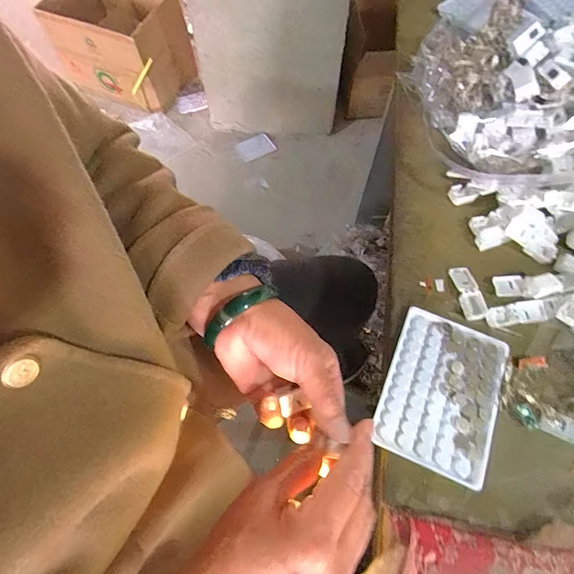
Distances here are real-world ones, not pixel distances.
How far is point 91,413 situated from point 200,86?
152.7 centimetres

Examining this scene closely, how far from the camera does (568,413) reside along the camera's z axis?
1.037 ft

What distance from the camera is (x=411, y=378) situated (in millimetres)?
334

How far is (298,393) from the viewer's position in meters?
0.282

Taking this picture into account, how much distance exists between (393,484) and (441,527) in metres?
0.042

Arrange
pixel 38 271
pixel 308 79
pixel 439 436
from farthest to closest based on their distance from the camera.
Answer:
pixel 308 79, pixel 439 436, pixel 38 271

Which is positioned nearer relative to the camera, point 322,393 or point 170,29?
point 322,393

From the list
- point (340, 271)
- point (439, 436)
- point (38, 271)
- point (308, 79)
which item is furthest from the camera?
point (308, 79)

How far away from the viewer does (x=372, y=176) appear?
80.5 centimetres

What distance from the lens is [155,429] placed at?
214 millimetres

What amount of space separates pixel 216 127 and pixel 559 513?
1393mm

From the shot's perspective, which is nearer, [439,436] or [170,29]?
[439,436]

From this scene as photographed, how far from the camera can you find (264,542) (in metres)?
0.210

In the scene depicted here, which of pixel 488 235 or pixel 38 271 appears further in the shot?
pixel 488 235

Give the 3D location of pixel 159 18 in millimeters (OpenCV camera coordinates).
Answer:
(-432, -912, 1288)

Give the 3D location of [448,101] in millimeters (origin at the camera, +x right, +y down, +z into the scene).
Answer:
(180, -207, 423)

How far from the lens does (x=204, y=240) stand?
0.915ft

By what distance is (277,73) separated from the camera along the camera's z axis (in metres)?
1.141

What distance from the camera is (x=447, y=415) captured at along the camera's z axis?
319 mm

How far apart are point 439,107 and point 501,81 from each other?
10.0 centimetres

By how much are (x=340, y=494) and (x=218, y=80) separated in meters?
1.283

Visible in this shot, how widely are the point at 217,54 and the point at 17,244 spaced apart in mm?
1166

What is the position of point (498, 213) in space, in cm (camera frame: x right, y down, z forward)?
(21.5, -7.5, 38.7)
